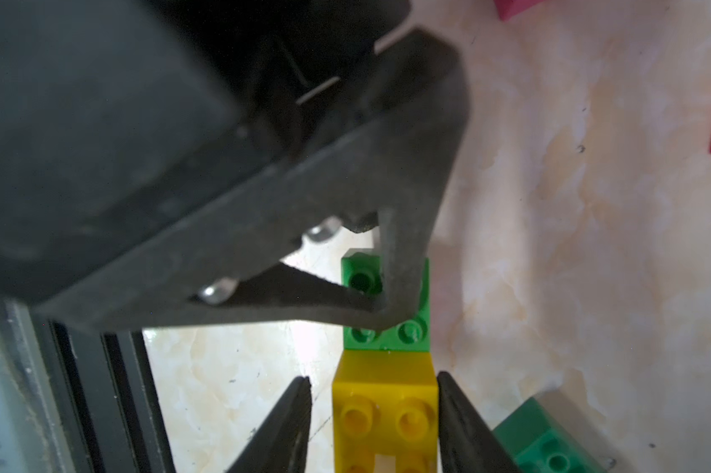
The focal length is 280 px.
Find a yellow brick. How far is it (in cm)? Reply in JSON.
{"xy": [386, 384], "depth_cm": 8.3}
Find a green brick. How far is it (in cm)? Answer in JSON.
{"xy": [408, 335], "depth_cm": 9.9}
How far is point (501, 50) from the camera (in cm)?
12.1
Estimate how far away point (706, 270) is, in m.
0.13
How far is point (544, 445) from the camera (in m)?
0.12
